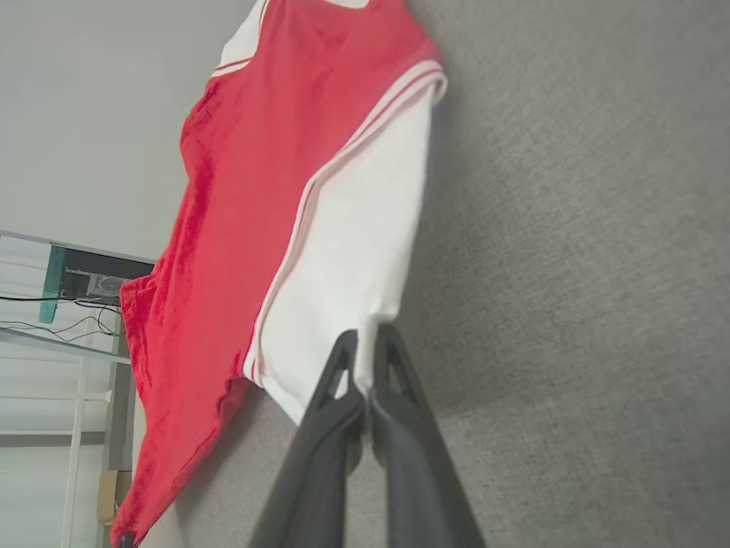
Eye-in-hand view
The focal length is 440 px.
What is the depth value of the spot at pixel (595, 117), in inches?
about 4.5 in
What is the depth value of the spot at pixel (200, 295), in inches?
about 13.2 in
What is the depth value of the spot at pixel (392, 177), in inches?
about 6.5 in
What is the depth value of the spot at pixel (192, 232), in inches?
about 14.7 in
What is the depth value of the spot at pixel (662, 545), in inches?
about 3.7 in
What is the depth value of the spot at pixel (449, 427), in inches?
about 5.6 in
